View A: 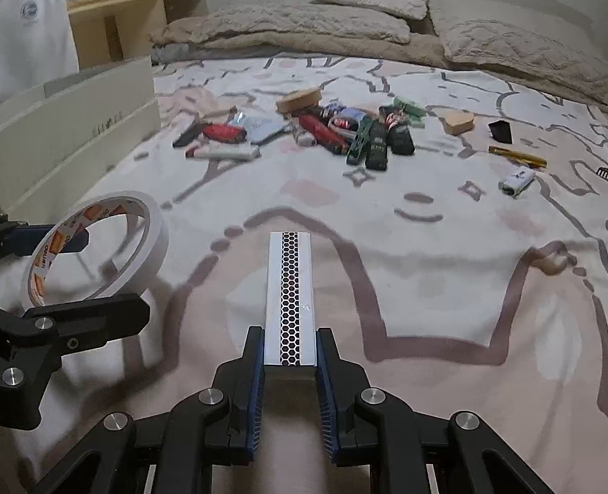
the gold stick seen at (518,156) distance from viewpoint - 30 centimeters
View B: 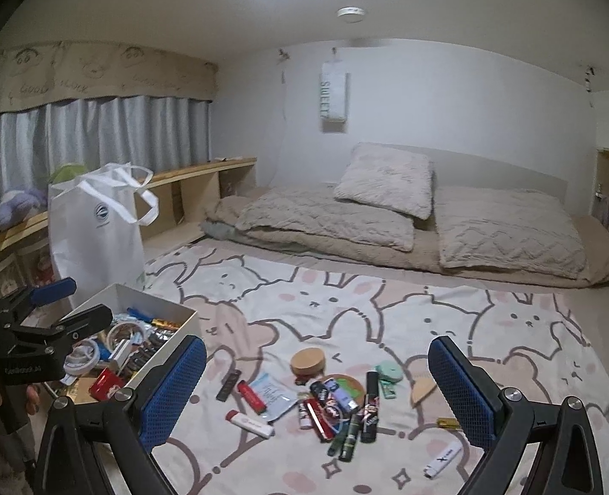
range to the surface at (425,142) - 108 centimeters
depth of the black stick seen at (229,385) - 42 centimeters
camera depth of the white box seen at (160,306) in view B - 49 centimeters
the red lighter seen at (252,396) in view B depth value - 39 centimeters
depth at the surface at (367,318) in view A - 15 centimeters
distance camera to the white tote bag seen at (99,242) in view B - 48 centimeters
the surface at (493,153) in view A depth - 31 centimeters
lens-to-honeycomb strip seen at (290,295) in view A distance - 12 centimeters
